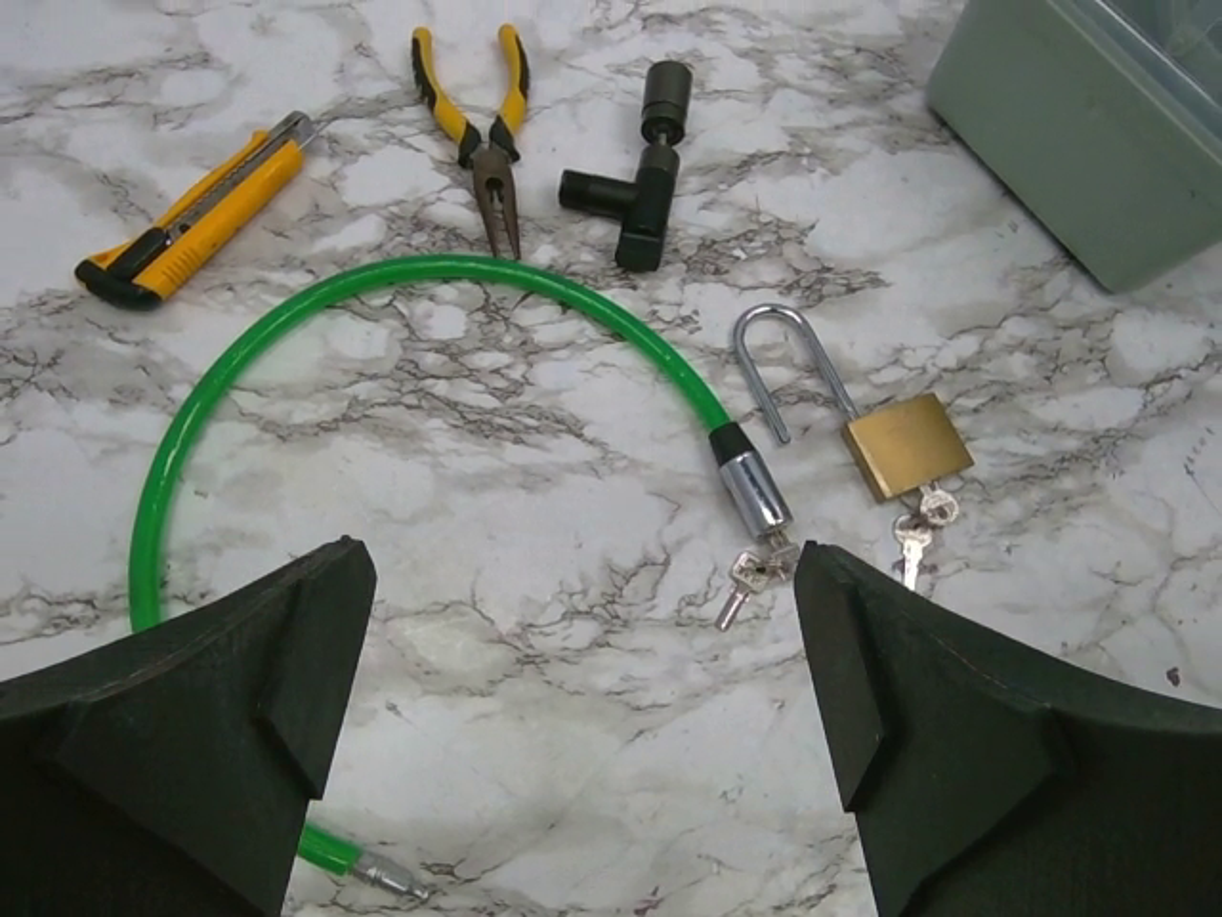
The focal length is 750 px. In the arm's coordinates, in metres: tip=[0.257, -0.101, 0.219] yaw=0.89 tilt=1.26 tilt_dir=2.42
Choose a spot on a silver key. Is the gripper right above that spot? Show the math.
Silver key: pixel (753, 572)
Going straight down, the gripper lands at: (540, 676)
Error right in the image ≈ 0.101 m
Error up in the image ≈ 0.051 m
Image right, in the arm's axes = (cos(yaw), sin(yaw)) = (cos(0.89), sin(0.89)) = (0.629, 0.777)
Image up, in the arm's axes = (-sin(yaw), cos(yaw)) = (-0.777, 0.629)
Move = error right * image right + error up * image up = 0.101 * (0.629, 0.777) + 0.051 * (-0.777, 0.629) = (0.024, 0.111) m
Goal = tip + move = (0.257, -0.101) + (0.024, 0.111) = (0.281, 0.010) m
Length of the move = sqrt(0.024^2 + 0.111^2) = 0.114 m
Lined up (within 0.02 m)? 0.114 >= 0.02, so no
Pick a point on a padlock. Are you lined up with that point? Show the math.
Padlock: pixel (905, 444)
Going straight down, the gripper lands at: (540, 676)
Error right in the image ≈ 0.184 m
Error up in the image ≈ 0.118 m
Image right, in the arm's axes = (cos(yaw), sin(yaw)) = (cos(0.89), sin(0.89)) = (0.629, 0.777)
Image up, in the arm's axes = (-sin(yaw), cos(yaw)) = (-0.777, 0.629)
Move = error right * image right + error up * image up = 0.184 * (0.629, 0.777) + 0.118 * (-0.777, 0.629) = (0.024, 0.217) m
Goal = tip + move = (0.257, -0.101) + (0.024, 0.217) = (0.281, 0.116) m
Length of the move = sqrt(0.024^2 + 0.217^2) = 0.218 m
Lined up (within 0.02 m)? 0.218 >= 0.02, so no
